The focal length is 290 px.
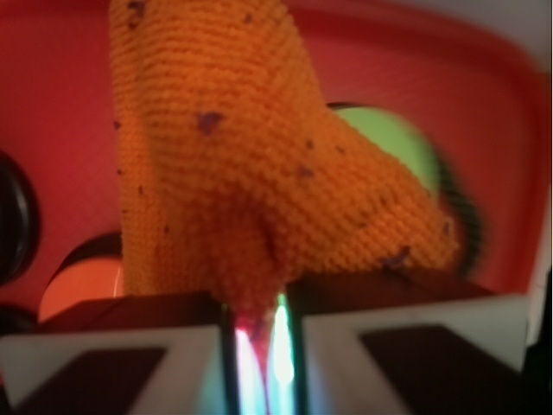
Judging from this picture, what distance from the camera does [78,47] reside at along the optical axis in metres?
0.137

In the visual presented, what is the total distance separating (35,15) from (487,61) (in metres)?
0.249

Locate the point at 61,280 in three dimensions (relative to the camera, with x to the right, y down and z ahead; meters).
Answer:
(-0.089, 0.031, 0.121)

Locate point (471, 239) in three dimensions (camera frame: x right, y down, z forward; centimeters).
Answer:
(12.0, 1.6, 15.8)

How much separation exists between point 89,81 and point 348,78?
0.133 metres

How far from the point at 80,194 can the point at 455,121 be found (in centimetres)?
20.6

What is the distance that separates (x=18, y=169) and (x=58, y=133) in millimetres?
29

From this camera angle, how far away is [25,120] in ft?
0.459

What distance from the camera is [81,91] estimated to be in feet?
0.458

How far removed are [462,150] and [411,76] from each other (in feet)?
0.163

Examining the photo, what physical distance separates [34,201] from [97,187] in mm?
36

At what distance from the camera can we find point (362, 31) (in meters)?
0.141

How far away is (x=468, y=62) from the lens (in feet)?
0.482

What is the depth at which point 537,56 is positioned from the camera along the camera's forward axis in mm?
143

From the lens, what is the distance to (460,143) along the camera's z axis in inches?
5.98

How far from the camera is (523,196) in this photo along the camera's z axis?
0.157 meters

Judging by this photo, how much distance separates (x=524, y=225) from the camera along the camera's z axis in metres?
0.159

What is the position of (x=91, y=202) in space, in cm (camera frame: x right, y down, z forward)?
(-9.0, -0.5, 14.6)
